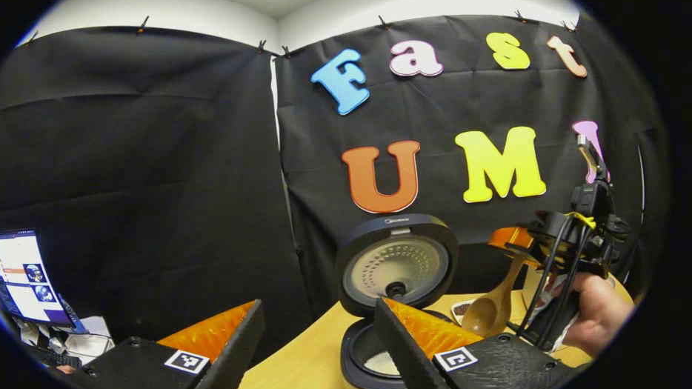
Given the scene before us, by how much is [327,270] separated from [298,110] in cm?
89.2

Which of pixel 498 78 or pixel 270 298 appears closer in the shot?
pixel 498 78

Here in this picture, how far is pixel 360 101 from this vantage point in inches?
38.82

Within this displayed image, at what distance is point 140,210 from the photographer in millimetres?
548

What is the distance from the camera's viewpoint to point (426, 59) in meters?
0.841

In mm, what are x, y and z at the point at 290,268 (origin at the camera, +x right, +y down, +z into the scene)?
(-257, 396, 1040)

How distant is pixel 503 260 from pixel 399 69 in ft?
3.208

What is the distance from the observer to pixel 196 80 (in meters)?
0.728

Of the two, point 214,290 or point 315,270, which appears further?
point 315,270

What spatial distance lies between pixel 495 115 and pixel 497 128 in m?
0.058

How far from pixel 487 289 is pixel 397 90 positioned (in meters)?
0.982

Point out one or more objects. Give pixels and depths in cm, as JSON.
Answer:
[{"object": "rice cooker", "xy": [376, 349], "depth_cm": 39.5}]

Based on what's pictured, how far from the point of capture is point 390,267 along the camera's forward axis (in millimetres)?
405

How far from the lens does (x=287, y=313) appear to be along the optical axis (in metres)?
0.982

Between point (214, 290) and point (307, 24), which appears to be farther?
point (307, 24)

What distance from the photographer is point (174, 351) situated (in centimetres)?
5.6

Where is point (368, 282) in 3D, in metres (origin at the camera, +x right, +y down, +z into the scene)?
(0.045, 0.187, 0.416)

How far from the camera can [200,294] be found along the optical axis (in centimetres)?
67.2
